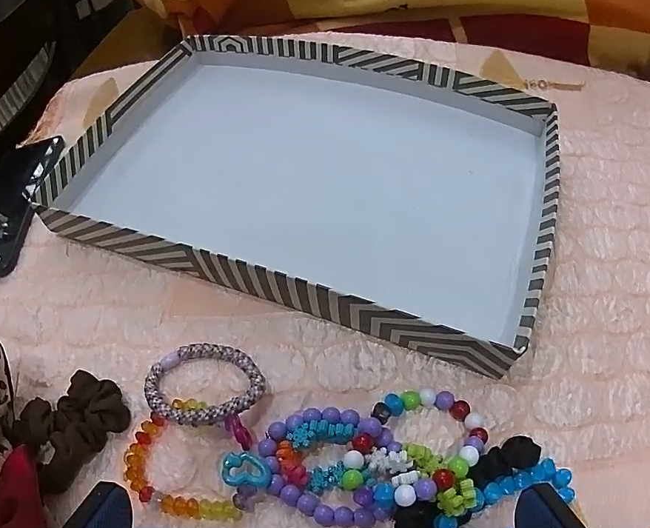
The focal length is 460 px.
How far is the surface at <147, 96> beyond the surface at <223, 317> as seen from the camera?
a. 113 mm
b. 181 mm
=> a. 113 mm
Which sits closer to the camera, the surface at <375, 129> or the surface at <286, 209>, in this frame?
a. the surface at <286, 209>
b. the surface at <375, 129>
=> a. the surface at <286, 209>
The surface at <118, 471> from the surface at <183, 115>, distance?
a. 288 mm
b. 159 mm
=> a. 288 mm
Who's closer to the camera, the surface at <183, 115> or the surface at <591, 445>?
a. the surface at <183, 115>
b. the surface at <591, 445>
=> b. the surface at <591, 445>
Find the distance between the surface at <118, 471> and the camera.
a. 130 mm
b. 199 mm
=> b. 199 mm
